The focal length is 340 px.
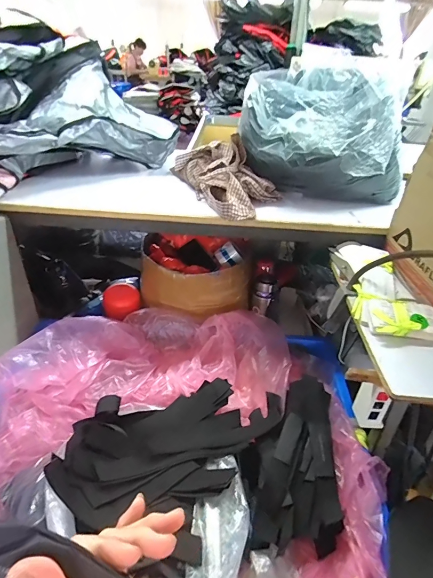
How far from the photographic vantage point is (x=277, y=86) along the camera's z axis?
2.427ft

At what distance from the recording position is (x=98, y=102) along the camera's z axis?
2.847 feet

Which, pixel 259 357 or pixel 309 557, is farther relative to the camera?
pixel 259 357

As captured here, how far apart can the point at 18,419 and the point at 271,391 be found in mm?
578

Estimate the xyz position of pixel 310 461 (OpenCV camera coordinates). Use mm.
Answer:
(194, 357, 707)

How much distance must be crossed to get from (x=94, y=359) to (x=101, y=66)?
2.528 ft

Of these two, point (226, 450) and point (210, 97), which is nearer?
point (226, 450)

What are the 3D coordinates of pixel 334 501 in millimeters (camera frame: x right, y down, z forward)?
(229, 413, 665)

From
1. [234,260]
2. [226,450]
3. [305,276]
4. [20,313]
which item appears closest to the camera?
[226,450]

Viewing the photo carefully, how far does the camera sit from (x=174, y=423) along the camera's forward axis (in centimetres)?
72.0

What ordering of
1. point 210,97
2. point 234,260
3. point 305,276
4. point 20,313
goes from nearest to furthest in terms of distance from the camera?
point 20,313
point 234,260
point 305,276
point 210,97

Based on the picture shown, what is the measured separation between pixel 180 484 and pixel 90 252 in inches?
46.97

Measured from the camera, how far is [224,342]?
2.992 feet

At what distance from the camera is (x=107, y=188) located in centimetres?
108.4

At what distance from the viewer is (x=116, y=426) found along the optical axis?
674 millimetres

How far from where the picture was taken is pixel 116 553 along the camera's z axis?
0.221m

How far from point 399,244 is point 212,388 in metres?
0.518

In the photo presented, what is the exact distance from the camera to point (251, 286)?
100.1 centimetres

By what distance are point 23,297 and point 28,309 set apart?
0.127 feet

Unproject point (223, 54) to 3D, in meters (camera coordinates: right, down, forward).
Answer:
(0.040, -1.393, 2.036)

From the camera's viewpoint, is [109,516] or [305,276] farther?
[305,276]

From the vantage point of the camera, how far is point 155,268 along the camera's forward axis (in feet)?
3.112

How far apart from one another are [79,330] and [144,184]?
0.487m
